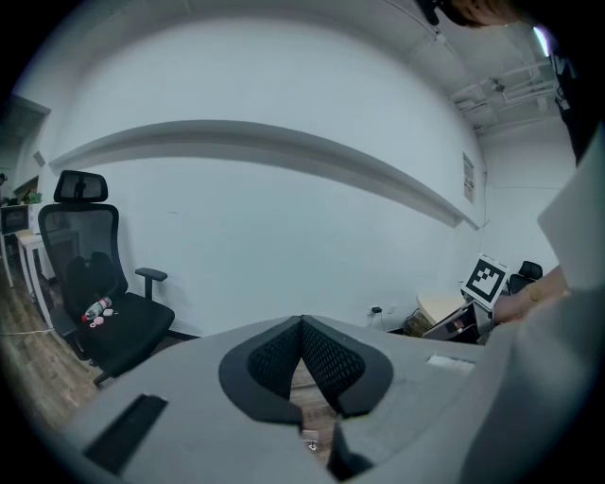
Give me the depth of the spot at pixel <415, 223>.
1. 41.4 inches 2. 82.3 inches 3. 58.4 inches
1
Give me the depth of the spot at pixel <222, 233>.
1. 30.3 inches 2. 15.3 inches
1
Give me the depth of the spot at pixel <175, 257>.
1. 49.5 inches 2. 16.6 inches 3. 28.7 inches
3
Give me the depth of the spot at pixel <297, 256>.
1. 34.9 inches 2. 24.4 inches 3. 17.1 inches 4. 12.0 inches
1
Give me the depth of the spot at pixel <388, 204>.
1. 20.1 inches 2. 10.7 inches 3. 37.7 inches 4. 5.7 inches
3
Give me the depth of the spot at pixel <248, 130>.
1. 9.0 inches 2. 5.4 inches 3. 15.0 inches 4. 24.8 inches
4
